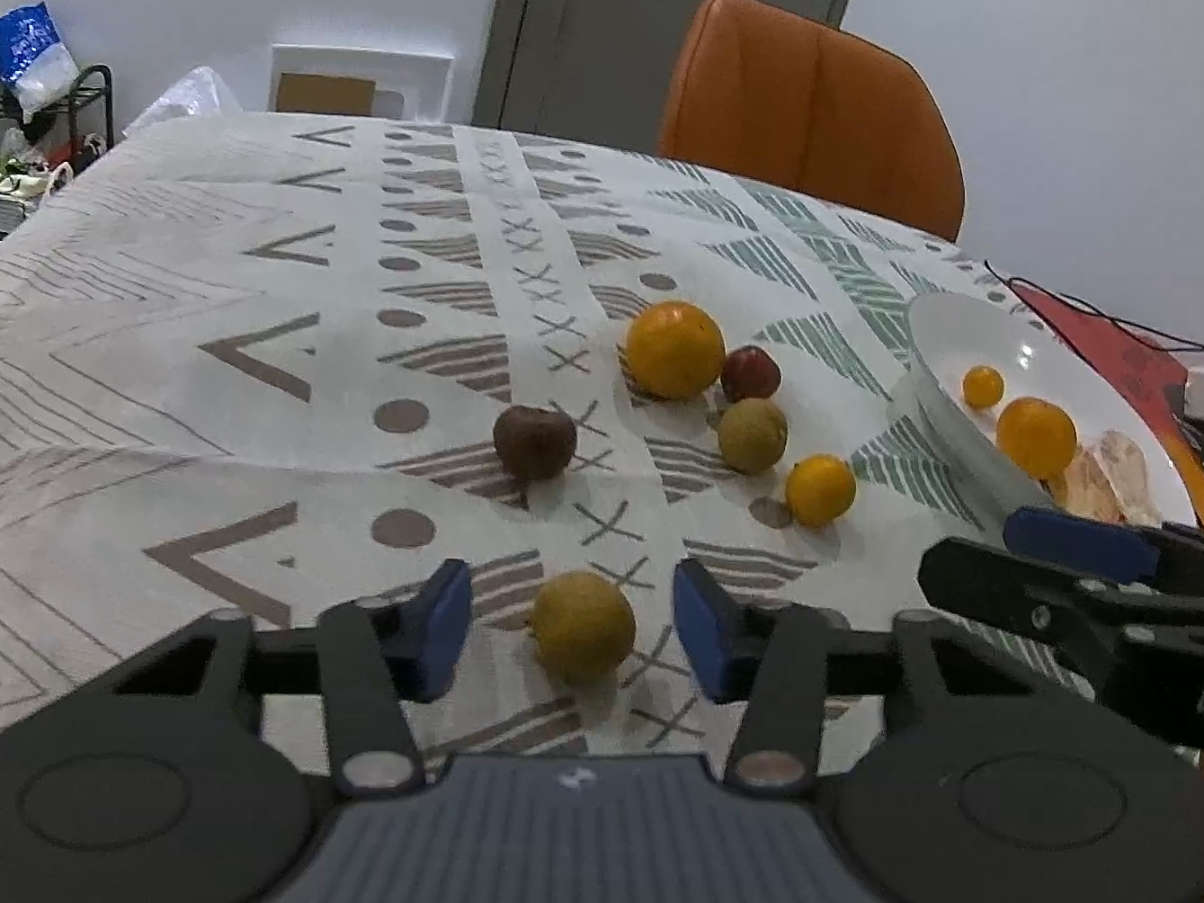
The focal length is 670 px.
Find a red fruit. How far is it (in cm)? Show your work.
Position in the image: (750, 372)
Edge pixels: (721, 376), (779, 368)
Size in the image = √((779 - 721)² + (376 - 368)²) = 59 px
True size ≈ 2.5 cm
Distance = focal length × true size / size in the image = 670 × 2.5 / 59 = 28.4 cm
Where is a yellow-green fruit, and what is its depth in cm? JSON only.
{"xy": [584, 629], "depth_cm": 14.1}
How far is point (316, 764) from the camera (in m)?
0.128
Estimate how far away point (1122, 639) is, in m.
0.101
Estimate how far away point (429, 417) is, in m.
0.224
